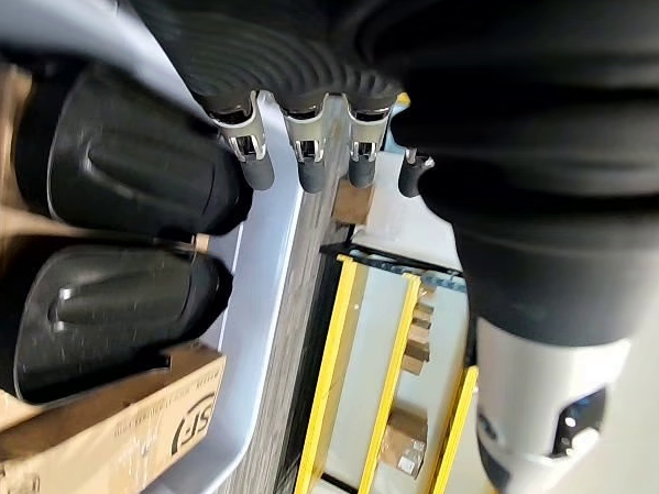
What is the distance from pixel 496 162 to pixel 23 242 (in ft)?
1.157

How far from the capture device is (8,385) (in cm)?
26.7

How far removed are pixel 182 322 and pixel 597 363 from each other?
0.469m

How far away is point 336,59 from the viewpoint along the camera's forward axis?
78mm

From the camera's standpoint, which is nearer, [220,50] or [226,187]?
[220,50]

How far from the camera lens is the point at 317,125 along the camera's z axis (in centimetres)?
14.9

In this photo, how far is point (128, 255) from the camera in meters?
0.352

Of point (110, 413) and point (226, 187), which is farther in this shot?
point (226, 187)

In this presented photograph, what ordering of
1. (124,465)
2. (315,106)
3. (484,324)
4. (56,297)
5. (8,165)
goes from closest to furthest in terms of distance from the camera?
(484,324) → (315,106) → (8,165) → (56,297) → (124,465)

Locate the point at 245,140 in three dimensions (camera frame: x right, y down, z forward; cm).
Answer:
(-3.4, -4.4, 14.4)

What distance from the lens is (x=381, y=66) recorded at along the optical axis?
6.5cm

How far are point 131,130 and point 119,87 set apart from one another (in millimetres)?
35

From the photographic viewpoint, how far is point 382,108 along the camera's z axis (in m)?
0.130

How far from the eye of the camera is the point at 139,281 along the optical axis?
0.371 m

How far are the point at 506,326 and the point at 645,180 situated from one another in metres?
0.027

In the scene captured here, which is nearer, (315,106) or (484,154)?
(484,154)

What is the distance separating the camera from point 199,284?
0.466 meters

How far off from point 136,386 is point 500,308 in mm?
456

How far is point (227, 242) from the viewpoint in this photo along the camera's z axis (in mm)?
532

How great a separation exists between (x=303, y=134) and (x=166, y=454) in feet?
1.629

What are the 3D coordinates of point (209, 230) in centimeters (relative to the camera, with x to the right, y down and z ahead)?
(-15.4, -2.1, 44.4)

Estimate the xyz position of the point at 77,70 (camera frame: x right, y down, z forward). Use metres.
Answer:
(-0.193, -0.135, 0.270)

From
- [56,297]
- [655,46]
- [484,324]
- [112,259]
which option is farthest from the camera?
[112,259]
